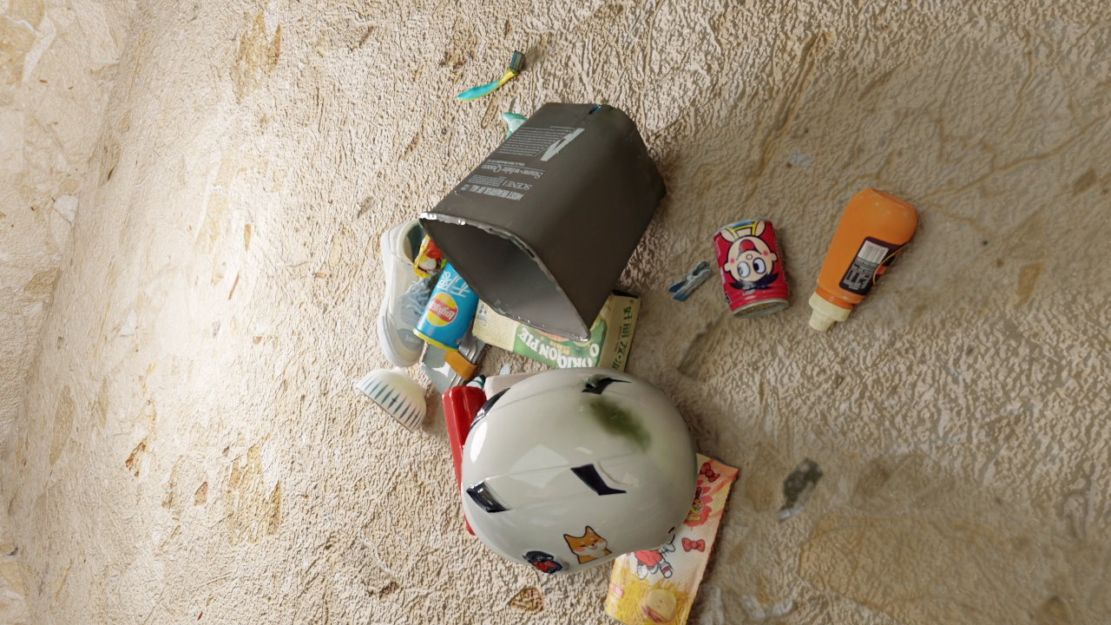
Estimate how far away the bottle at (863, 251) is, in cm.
78.5
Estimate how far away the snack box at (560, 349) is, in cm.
105.3
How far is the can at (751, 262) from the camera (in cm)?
85.5
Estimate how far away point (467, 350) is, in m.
1.183
